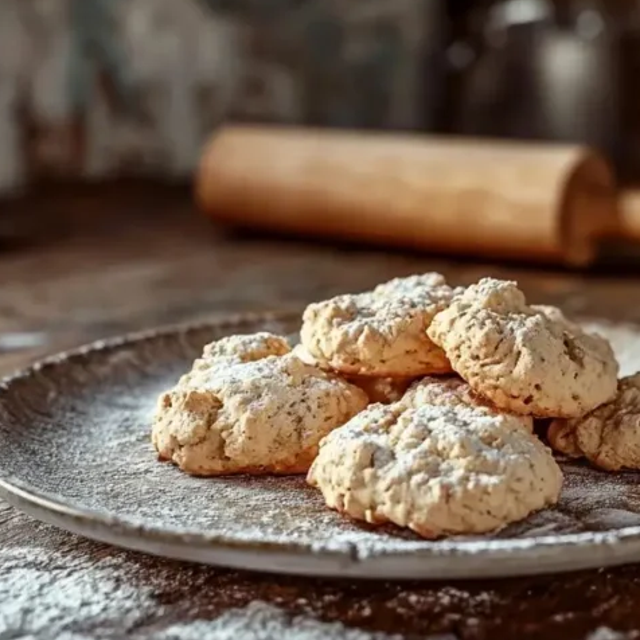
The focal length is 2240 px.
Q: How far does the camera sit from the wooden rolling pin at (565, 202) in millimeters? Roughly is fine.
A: 953 millimeters
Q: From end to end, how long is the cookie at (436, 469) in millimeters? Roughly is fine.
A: 65 millimeters
